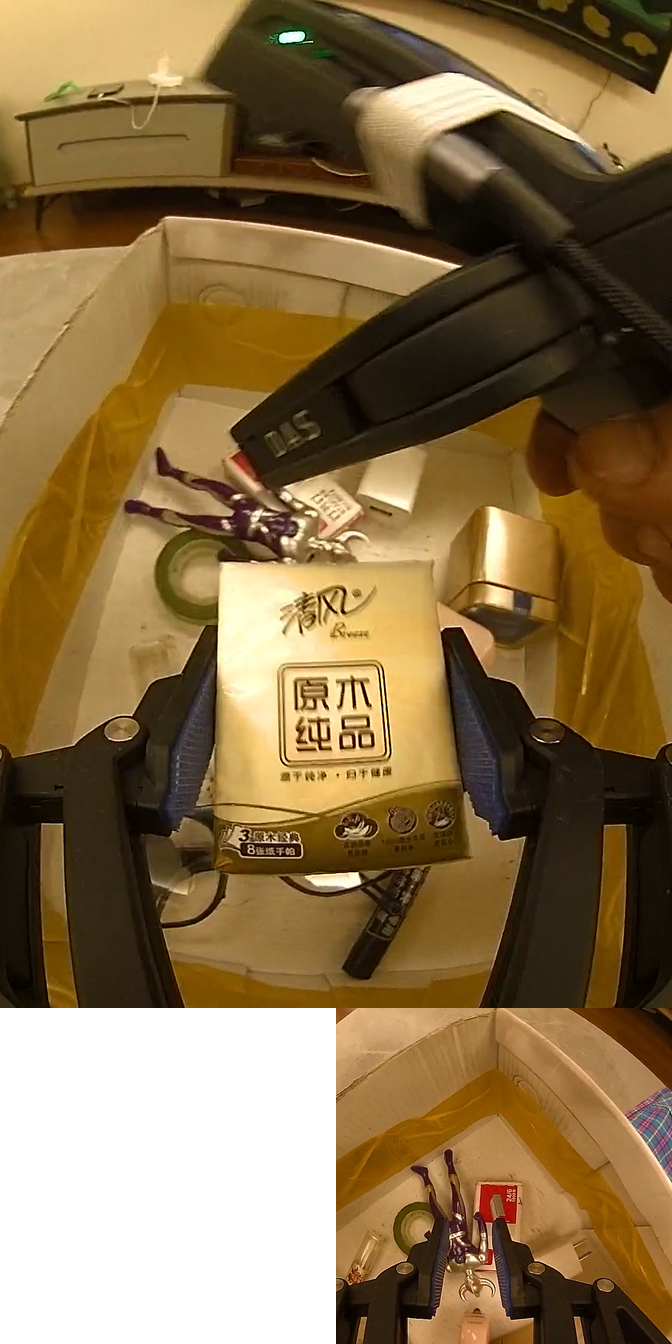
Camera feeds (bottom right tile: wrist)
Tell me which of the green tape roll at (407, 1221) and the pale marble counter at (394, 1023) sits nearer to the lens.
green tape roll
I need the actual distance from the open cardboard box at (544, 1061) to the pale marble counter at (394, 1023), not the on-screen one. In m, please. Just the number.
0.264
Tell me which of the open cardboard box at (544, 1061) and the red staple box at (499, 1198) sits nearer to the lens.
open cardboard box
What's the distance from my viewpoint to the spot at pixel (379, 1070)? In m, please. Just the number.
0.082
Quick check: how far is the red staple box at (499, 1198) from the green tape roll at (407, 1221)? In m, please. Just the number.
0.078
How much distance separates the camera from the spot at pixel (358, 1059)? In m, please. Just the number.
0.220
